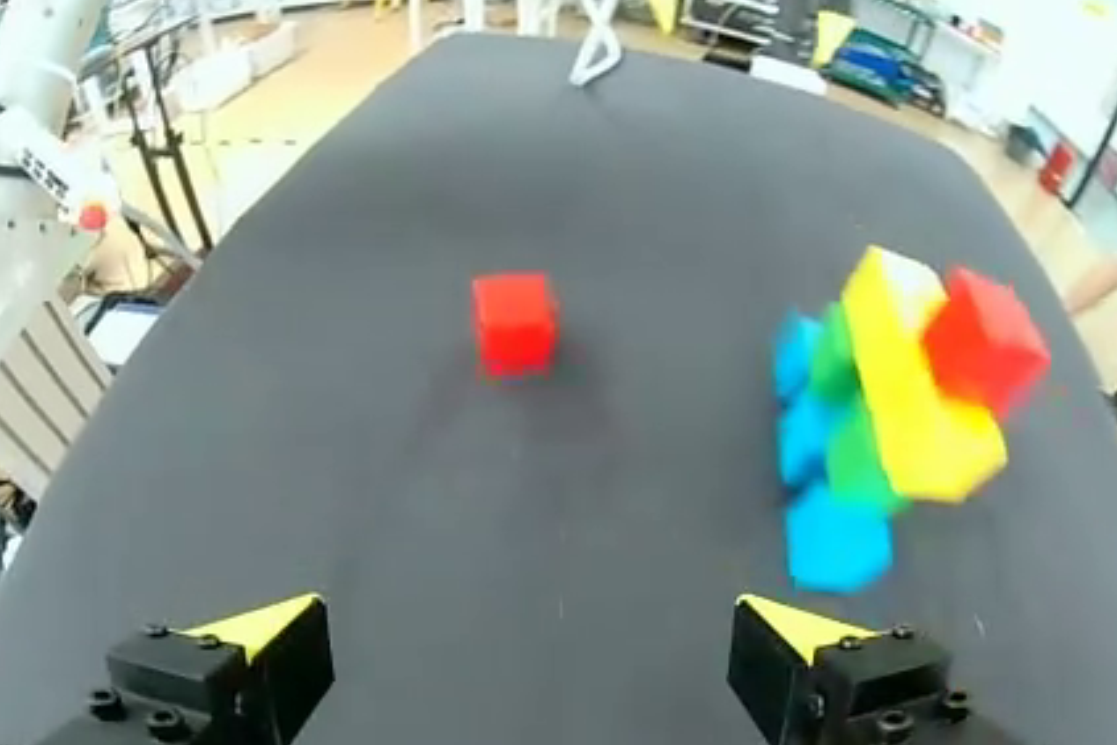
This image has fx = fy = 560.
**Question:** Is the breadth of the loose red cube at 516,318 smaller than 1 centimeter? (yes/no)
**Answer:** No.

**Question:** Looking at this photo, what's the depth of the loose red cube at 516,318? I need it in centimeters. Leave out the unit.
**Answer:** 22.8

